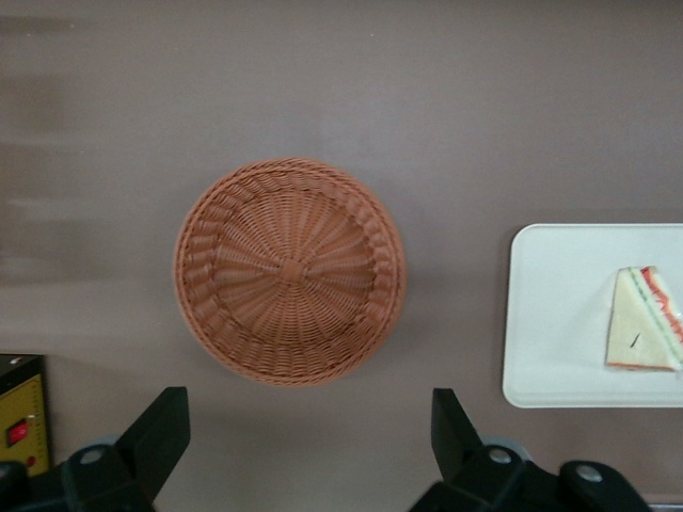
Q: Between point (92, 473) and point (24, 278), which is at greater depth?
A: Point (24, 278).
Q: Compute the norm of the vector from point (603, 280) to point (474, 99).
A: 12.1 inches.
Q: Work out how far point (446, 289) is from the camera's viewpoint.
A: 22.8 inches.
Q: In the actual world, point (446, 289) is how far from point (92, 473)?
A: 20.6 inches.
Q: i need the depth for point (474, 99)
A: 21.2 inches.
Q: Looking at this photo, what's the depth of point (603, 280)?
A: 22.6 inches.
